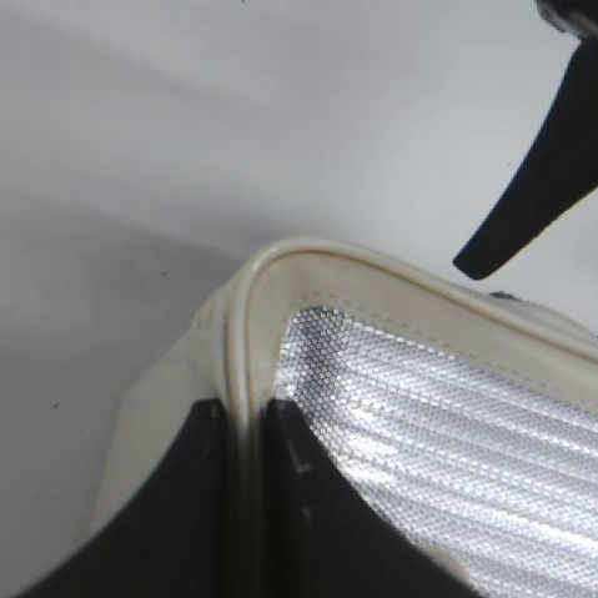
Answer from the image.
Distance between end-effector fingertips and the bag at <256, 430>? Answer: Approximately 0.011 metres.
